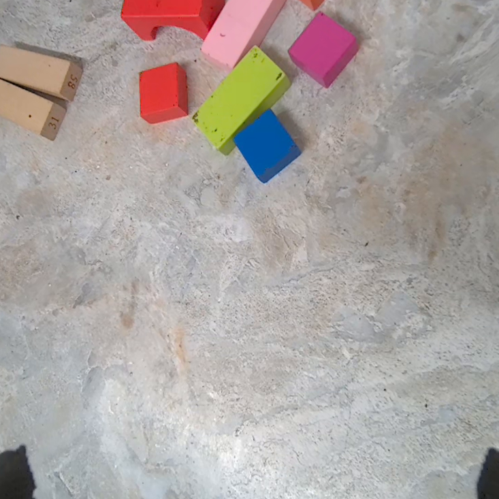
**To grasp the blue cube at <264, 141>, what opening width is needed? Use m.**
0.030

**What gripper opening do I need for the magenta cube at <323, 51>? Use m.**
0.033

**For this image, determine the depth of the red block at <169, 0>. Use m.**
0.302

